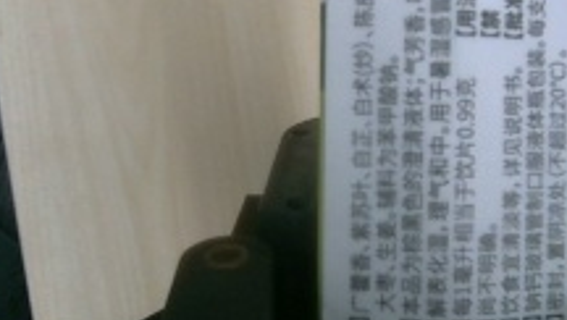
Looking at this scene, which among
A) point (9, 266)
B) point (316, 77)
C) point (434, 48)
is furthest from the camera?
point (9, 266)

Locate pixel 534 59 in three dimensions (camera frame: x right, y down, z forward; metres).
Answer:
(0.030, -0.012, 0.064)

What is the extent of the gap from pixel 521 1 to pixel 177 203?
235mm

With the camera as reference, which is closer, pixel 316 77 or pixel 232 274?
pixel 232 274

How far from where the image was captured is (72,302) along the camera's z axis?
0.29m

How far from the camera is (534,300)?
66 mm

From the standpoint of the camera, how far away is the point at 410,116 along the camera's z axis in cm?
6.5

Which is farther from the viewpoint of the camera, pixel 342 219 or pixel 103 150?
pixel 103 150

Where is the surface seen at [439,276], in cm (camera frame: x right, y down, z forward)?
(1.9, 1.4, 6.7)

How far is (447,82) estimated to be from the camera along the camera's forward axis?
2.52 inches

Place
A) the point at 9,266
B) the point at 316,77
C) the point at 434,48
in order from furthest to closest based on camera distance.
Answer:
the point at 9,266
the point at 316,77
the point at 434,48

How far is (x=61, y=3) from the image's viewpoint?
278 millimetres

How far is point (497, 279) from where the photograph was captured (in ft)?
0.22

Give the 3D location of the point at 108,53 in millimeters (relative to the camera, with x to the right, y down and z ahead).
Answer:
(-81, -51, 278)

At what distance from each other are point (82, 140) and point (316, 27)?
0.12m

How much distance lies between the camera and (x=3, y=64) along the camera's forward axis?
0.924 ft

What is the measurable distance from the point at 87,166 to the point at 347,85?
23.9 cm

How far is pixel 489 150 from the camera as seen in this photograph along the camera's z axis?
0.212 feet

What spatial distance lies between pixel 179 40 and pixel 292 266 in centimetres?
21.5

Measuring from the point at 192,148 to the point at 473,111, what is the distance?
0.737 feet

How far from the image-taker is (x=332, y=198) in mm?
67

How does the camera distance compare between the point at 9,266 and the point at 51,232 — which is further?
the point at 9,266

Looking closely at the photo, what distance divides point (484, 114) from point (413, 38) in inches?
0.48
